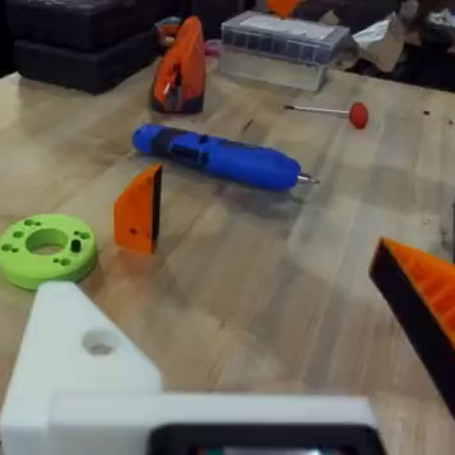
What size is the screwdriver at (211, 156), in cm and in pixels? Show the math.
Physical span ≈ 22.2 cm
Opposite edges: (132, 139), (315, 179)
Span in the image = √((315 - 132)² + (179 - 139)²) = 187 px
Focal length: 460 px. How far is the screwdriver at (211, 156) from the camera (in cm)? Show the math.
Distance = focal length × physical span / span in the image = 460 × 22.2 / 187 = 54.6 cm
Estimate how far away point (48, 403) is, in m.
0.112
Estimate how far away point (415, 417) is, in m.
0.314
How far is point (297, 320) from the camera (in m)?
0.380
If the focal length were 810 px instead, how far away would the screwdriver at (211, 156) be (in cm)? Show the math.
Distance = focal length × physical span / span in the image = 810 × 22.2 / 187 = 96.2 cm
